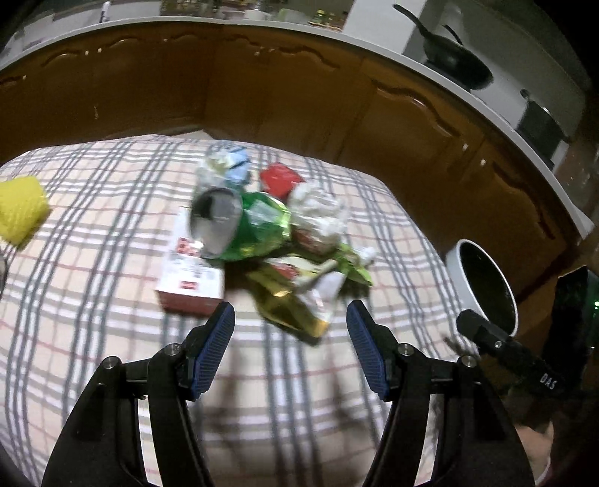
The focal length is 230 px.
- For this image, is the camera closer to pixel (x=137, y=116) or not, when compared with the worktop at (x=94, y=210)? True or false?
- false
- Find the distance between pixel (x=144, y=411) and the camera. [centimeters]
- around 9.9 cm
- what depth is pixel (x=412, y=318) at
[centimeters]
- around 21.3 cm
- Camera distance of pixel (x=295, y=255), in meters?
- around 0.203 m
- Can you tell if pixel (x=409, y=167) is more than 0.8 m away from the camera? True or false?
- false
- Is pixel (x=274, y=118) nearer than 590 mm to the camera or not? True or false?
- false
